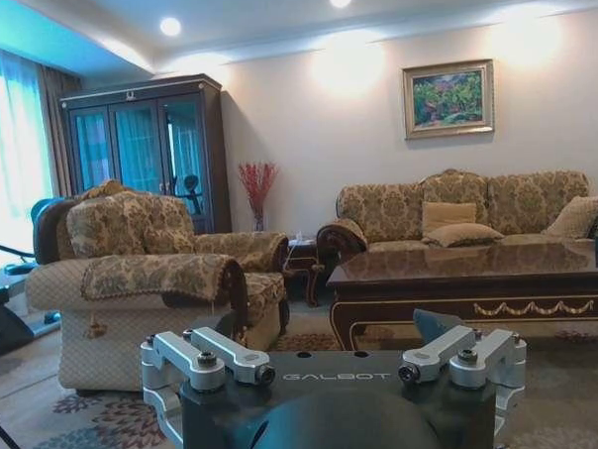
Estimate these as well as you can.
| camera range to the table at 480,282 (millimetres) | 1593 |
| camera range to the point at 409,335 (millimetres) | 2358 |
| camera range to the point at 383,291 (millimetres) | 1689 |
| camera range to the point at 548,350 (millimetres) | 1992 |
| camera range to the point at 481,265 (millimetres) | 1801 |
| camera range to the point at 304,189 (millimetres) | 3893 |
